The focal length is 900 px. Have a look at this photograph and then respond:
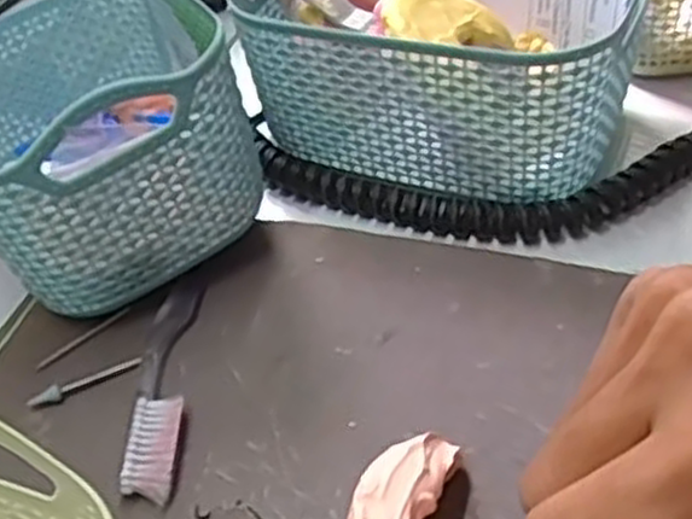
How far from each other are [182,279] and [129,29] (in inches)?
6.11

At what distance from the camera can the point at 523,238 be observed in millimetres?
366

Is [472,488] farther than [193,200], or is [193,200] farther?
[193,200]

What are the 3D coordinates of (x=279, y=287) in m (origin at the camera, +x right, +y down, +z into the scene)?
(-0.027, 0.011, 0.361)

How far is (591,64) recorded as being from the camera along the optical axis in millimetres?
325

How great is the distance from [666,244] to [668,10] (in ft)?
0.391

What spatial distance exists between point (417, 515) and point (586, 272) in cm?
13.7

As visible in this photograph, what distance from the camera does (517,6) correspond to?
427 mm

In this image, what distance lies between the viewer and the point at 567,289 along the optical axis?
346mm

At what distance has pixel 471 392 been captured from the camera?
31.4cm

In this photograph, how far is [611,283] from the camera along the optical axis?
1.132ft

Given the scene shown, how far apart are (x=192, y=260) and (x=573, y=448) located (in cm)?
19.1

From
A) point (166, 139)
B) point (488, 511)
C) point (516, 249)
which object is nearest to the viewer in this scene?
point (488, 511)

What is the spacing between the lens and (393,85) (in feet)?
1.156

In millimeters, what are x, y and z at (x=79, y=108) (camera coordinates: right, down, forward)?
(-86, -49, 286)

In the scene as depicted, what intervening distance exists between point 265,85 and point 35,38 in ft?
0.411

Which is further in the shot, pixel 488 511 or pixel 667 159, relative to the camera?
pixel 667 159

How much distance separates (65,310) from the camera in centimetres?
34.3

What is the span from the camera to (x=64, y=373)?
33.8cm

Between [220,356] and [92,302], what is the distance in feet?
0.175

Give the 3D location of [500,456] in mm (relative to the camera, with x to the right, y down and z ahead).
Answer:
(49, 63, 293)

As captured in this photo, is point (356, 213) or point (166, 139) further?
point (356, 213)

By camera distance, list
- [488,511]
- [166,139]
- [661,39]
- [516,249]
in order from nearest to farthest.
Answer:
[488,511]
[166,139]
[516,249]
[661,39]
